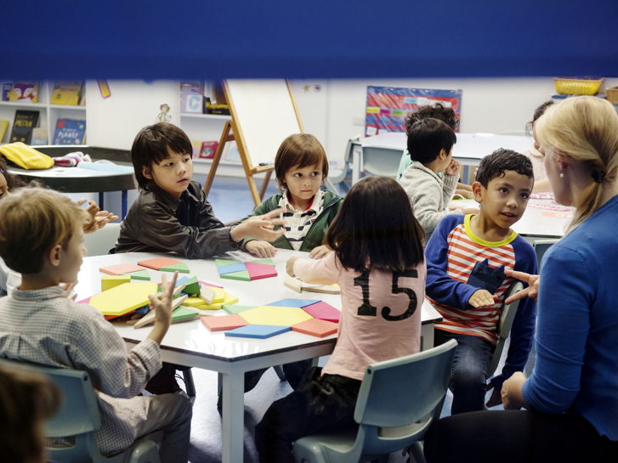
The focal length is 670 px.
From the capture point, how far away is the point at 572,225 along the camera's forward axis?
4.23 ft

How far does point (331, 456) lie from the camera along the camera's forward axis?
5.09 feet

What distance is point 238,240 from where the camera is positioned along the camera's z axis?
2217 millimetres

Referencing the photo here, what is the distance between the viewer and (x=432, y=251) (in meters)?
2.18

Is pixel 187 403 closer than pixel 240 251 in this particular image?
Yes

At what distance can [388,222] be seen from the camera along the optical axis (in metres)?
1.71

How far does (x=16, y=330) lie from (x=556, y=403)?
1069mm

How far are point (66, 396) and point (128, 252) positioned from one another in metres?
0.96

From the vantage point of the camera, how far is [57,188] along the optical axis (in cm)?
368

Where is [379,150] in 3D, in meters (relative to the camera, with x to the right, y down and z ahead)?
(0.47, -0.54, 4.49)

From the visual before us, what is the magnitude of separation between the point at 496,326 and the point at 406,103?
18.9 ft

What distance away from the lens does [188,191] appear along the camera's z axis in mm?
2417

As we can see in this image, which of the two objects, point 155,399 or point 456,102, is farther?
point 456,102

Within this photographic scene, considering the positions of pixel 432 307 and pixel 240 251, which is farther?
pixel 240 251

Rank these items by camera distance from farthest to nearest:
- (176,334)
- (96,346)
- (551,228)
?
(551,228) > (176,334) > (96,346)

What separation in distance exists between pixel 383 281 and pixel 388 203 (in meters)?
0.20

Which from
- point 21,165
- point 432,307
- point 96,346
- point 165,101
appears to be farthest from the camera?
point 165,101

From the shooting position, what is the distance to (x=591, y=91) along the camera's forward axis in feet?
18.7

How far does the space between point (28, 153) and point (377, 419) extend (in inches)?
126

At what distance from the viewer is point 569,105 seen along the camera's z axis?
123cm

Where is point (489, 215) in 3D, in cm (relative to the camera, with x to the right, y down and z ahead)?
(57, -5, 212)

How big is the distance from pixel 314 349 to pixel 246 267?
59cm

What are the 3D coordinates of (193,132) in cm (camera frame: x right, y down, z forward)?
(-141, -120, 818)
